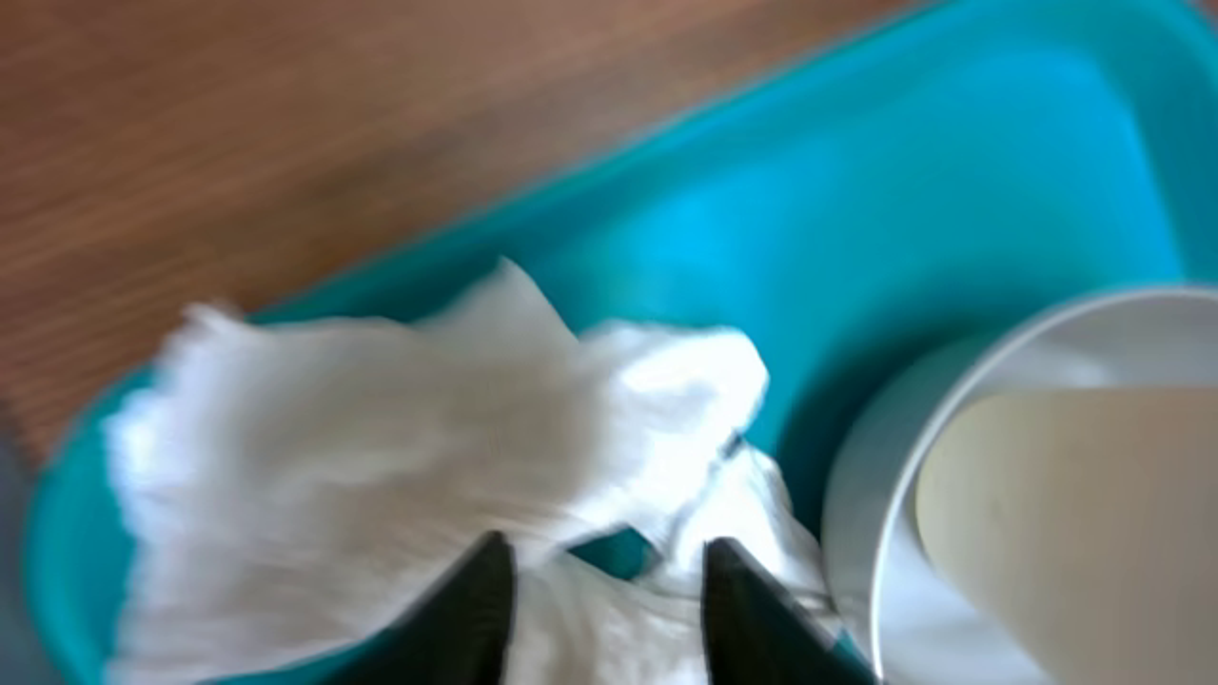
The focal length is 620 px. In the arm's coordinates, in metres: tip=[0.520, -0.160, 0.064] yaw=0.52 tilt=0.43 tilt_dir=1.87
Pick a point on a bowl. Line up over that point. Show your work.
Bowl: pixel (880, 514)
Spot straight below the gripper: (591, 504)
Gap right in the image ≈ 0.058 m
Gap up in the image ≈ -0.001 m
Image right, in the arm's axes = (cos(yaw), sin(yaw)) = (cos(0.52), sin(0.52)) = (0.868, 0.497)
Image up, in the arm's axes = (-sin(yaw), cos(yaw)) = (-0.497, 0.868)
Move = gap right × image right + gap up × image up = 0.058 × (0.868, 0.497) + (-0.001) × (-0.497, 0.868) = (0.051, 0.028) m
Target = tip + move = (0.520, -0.160) + (0.051, 0.028) = (0.571, -0.132) m
Length of the move = √(0.051² + 0.028²) = 0.058 m
Lined up to begin with (within 0.02 m)? 0.058 ≥ 0.02, so no
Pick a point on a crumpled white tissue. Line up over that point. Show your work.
Crumpled white tissue: pixel (364, 457)
Spot straight below the gripper: (591, 504)
Gap right in the image ≈ -0.046 m
Gap up in the image ≈ 0.009 m
Image right, in the arm's axes = (cos(yaw), sin(yaw)) = (cos(0.52), sin(0.52)) = (0.868, 0.497)
Image up, in the arm's axes = (-sin(yaw), cos(yaw)) = (-0.497, 0.868)
Move = gap right × image right + gap up × image up = -0.046 × (0.868, 0.497) + 0.009 × (-0.497, 0.868) = (-0.044, -0.015) m
Target = tip + move = (0.520, -0.160) + (-0.044, -0.015) = (0.476, -0.175) m
Length of the move = √((-0.044)² + (-0.015)²) = 0.046 m
Lined up to begin with (within 0.02 m)? 0.046 ≥ 0.02, so no
